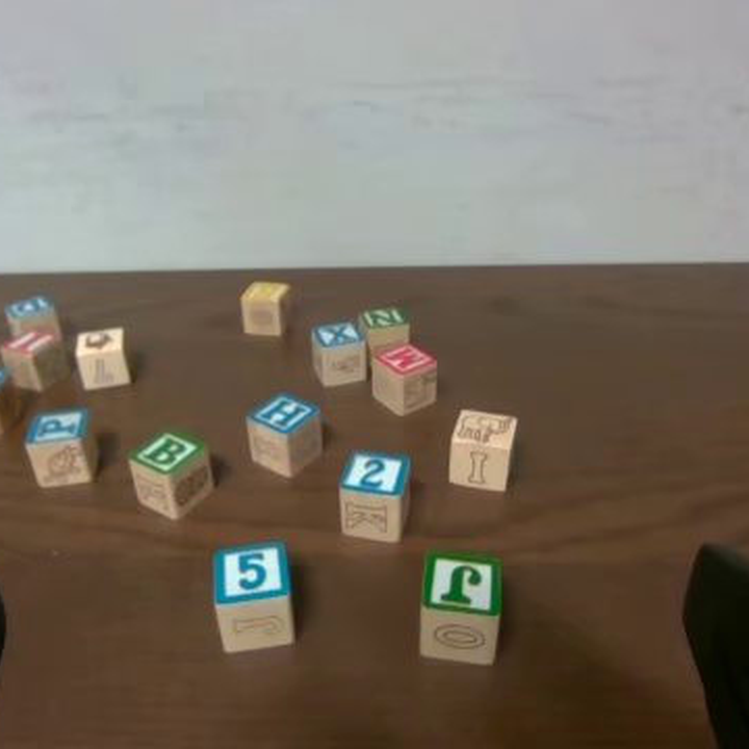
Is the cube located at (283, 425) within 51mm of the gripper's line of approach?
[A] No [B] Yes
-> A
Along the approach vector, what's the offset from the TCP to the plain engraved block located at (487, 429)?
[A] 358mm [B] 235mm
-> B
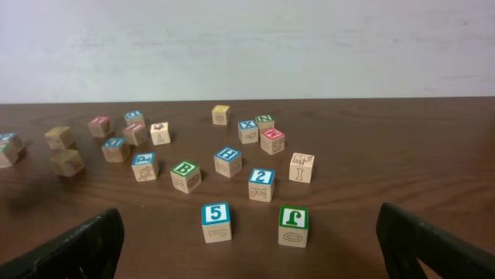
Along the approach vector, what's the offset from the TCP to the cube located at (227, 159)?
[A] 1005mm [B] 493mm [C] 242mm [D] 119mm
-> C
